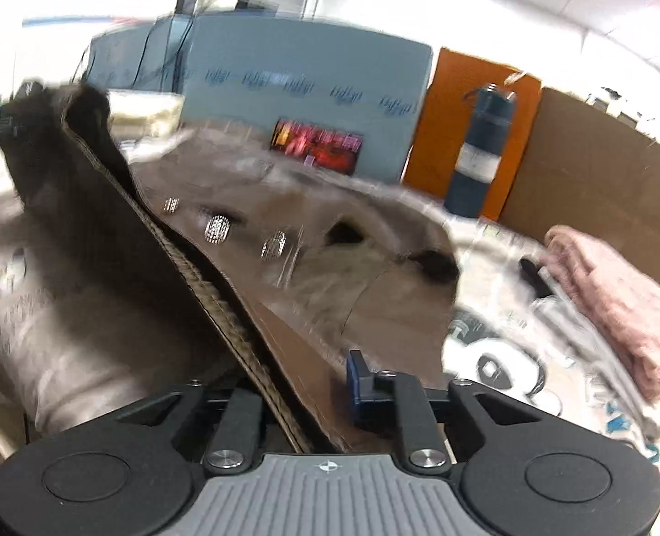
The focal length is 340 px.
Find the depth of the spot at (x=437, y=146).
(A) 106.4 centimetres
(B) 59.1 centimetres
Answer: (B) 59.1 centimetres
Depth to the spot at (x=308, y=48), please.
(A) 77.3 centimetres
(B) 54.1 centimetres
Answer: (B) 54.1 centimetres
What's the distance from my viewpoint to the spot at (x=574, y=50)?
(A) 410.9 centimetres
(B) 261.7 centimetres
Answer: (B) 261.7 centimetres
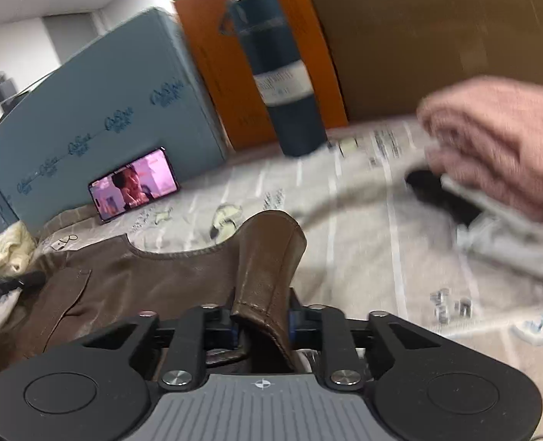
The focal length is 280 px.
Find the depth of the spot at (x=307, y=118).
(A) 16.2 centimetres
(B) 7.5 centimetres
(C) 34.9 centimetres
(D) 3.5 centimetres
Answer: (C) 34.9 centimetres
Depth to the spot at (x=385, y=265), please.
(A) 17.6 centimetres
(B) 111.3 centimetres
(C) 60.2 centimetres
(D) 32.6 centimetres
Answer: (A) 17.6 centimetres
What's the distance from my viewpoint to the spot at (x=259, y=59)?
(A) 19.1 centimetres
(B) 49.4 centimetres
(C) 30.7 centimetres
Answer: (C) 30.7 centimetres
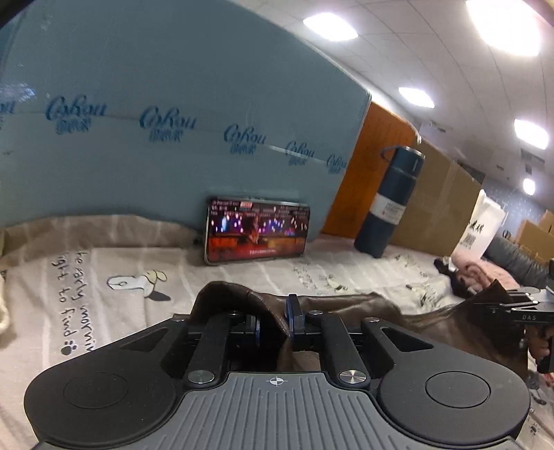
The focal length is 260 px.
Find the depth of the spot at (x=315, y=252).
(A) 72.3 centimetres
(B) 40.3 centimetres
(C) 129.4 centimetres
Answer: (B) 40.3 centimetres
Depth to the spot at (x=464, y=123), please.
(A) 1445.0 centimetres
(B) 680.2 centimetres
(C) 320.1 centimetres
Answer: (C) 320.1 centimetres
What's the distance from my viewpoint to the spot at (x=428, y=50)?
(A) 142.0 centimetres
(B) 203.5 centimetres
Answer: (B) 203.5 centimetres
